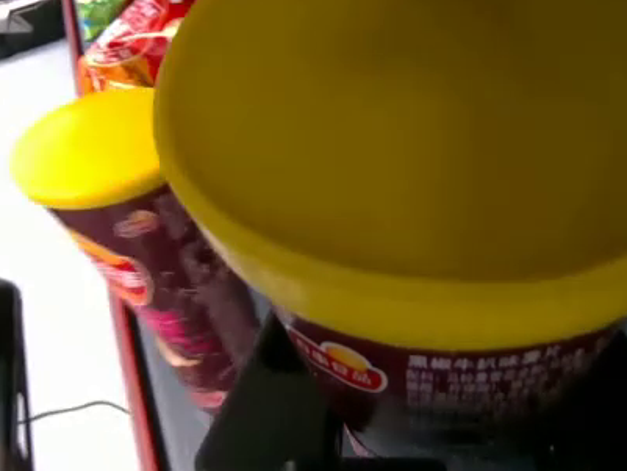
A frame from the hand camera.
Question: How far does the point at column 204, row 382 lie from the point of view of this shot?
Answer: 11.2 in

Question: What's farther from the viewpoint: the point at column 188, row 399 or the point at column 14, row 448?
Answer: the point at column 14, row 448

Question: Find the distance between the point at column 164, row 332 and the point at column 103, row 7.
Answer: 24.6 in

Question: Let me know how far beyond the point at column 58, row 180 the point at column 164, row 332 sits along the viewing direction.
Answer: 2.3 in

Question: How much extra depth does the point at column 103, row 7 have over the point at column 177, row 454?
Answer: 15.0 in

